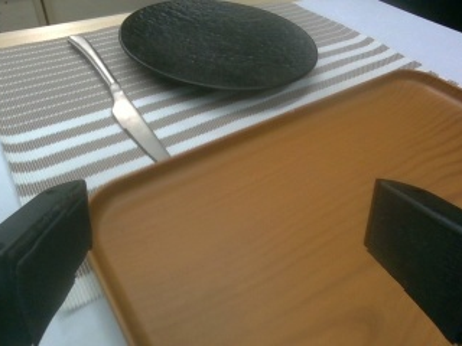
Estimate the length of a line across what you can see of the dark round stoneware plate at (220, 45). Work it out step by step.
Real span: about 20.2 cm
Edge pixels: (119, 35), (316, 54)
Span in the image = sqrt((316 - 119)^2 + (54 - 35)^2) = 198 px
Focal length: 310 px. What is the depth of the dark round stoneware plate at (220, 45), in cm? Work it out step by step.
Depth = focal length * real span / span in the image = 310 * 20.2 / 198 = 31.6 cm
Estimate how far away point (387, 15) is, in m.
0.478
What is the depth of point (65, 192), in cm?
8.5
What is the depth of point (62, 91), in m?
0.280
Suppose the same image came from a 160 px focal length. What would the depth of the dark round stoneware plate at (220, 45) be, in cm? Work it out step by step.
Depth = focal length * real span / span in the image = 160 * 20.2 / 198 = 16.3 cm
